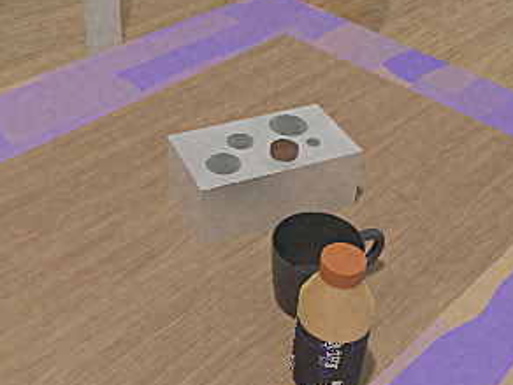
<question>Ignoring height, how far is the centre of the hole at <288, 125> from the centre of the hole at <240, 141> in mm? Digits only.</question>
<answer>57</answer>
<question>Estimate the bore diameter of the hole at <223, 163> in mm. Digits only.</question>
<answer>33</answer>
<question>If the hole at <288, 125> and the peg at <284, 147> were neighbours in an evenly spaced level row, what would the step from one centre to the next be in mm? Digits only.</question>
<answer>49</answer>
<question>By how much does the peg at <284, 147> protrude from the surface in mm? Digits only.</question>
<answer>7</answer>
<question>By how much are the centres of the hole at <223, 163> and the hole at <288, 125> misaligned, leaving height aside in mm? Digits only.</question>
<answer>93</answer>
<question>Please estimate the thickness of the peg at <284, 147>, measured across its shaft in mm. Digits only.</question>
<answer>27</answer>
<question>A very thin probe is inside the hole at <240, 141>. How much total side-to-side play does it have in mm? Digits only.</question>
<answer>27</answer>
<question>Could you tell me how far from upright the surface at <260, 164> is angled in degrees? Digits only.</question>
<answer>90</answer>
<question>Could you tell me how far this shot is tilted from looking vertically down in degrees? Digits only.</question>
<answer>51</answer>
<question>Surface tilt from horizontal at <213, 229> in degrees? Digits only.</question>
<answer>90</answer>
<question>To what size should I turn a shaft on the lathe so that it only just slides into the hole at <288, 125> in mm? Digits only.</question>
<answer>39</answer>
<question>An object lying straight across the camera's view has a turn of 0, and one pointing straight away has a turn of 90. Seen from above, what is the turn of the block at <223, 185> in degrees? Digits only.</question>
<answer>25</answer>
